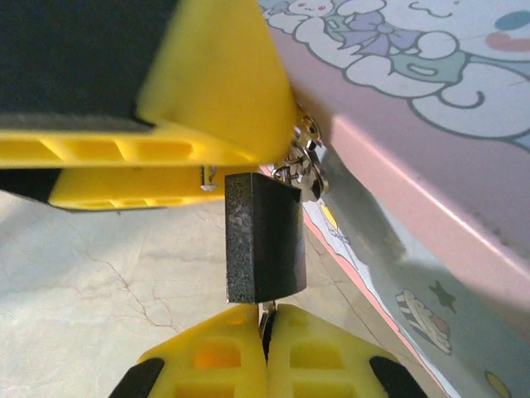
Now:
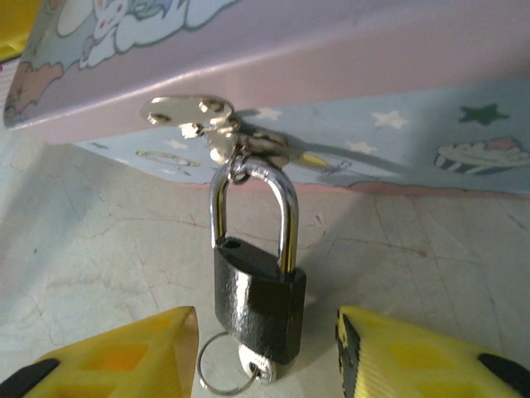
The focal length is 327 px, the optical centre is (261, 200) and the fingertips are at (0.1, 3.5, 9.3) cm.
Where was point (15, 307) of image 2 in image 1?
[78, 271]
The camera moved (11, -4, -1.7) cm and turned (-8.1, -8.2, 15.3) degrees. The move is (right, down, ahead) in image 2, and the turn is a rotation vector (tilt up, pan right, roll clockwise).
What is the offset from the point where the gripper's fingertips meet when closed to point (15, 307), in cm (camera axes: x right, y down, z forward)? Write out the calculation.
Match in image 1: (78, 271)
Lens distortion: small
Corrected for the turn = (78, 271) rotated by (8.1, 8.2, -15.3) degrees = (155, 257)
Disparity in x = 155 - 15 = 140 px
Pixels from centre = 155 - 261 = -106 px
Depth = (focal length * move right - pixels from centre * move ahead) / disparity = (327 * 11 - (-106) * (-1.7)) / 140 = (3597 - 180.2) / 140 = 3416.8 / 140 = 24.4 cm
Right of the camera ≈ -18.6 cm
Down from the camera ≈ 8.1 cm
Offset = (right, down, depth) - fingertips = (-18.6, 8.1, 24.4) - (0.1, 3.5, 9.3) = (-18.7, 4.6, 15.1) cm
Is that point where the fingertips would close? no
